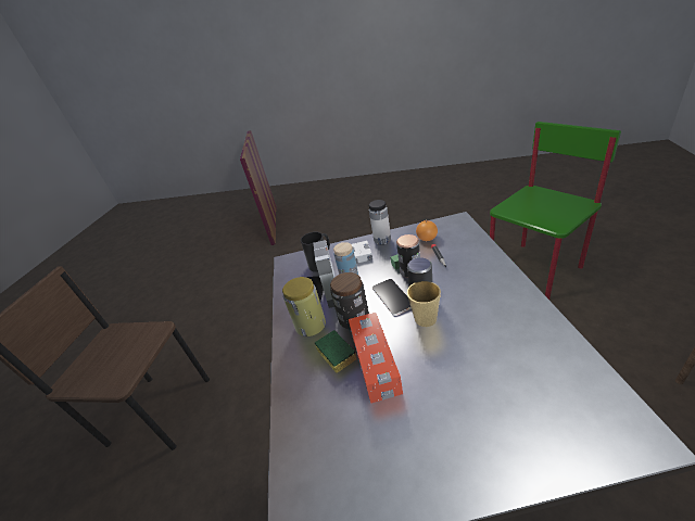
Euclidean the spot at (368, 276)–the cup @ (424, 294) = 242 mm
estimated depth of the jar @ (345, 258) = 1084 mm
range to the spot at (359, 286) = 916 mm
